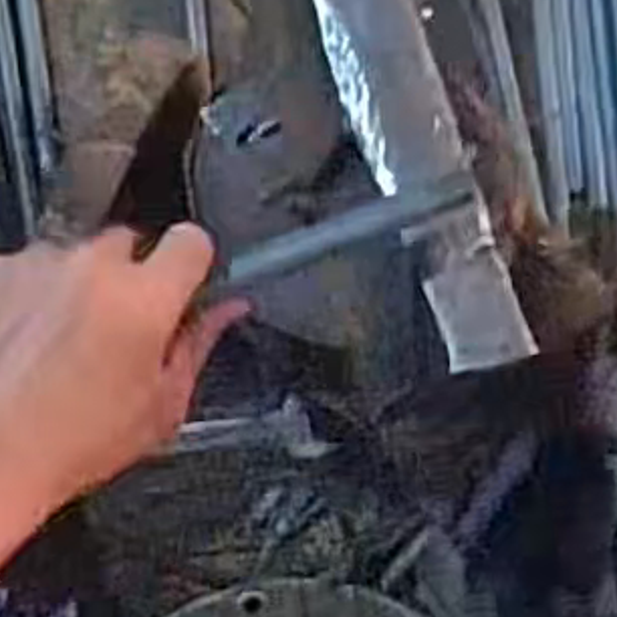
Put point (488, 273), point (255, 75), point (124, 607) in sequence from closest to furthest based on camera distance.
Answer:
1. point (488, 273)
2. point (255, 75)
3. point (124, 607)

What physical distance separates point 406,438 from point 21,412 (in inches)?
18.99

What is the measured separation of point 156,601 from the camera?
2.734ft

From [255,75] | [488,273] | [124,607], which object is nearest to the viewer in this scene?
[488,273]

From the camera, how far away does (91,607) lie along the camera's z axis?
82.7 centimetres

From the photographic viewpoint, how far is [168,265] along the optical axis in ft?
1.428

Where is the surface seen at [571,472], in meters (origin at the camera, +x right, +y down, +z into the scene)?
(0.180, 0.112, 0.803)

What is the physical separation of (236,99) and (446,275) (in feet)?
0.764

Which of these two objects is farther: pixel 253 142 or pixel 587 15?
pixel 587 15

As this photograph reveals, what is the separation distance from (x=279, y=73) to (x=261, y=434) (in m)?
0.284

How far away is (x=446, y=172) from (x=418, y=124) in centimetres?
2.5

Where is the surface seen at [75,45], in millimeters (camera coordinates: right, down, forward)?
(-168, -190, 864)

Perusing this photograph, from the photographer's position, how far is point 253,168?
691 millimetres

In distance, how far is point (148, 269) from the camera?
431 millimetres

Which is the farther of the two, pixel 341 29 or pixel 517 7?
pixel 517 7

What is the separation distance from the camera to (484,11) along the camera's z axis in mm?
899

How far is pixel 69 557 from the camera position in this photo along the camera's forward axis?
32.63 inches

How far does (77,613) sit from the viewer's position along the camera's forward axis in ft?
2.705

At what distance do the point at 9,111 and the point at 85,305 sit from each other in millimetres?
472

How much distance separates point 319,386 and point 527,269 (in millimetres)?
169

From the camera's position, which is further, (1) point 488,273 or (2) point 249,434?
(2) point 249,434

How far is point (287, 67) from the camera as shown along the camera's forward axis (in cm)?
67.8

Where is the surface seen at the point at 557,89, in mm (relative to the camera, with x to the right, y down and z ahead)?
(188, -165, 894)
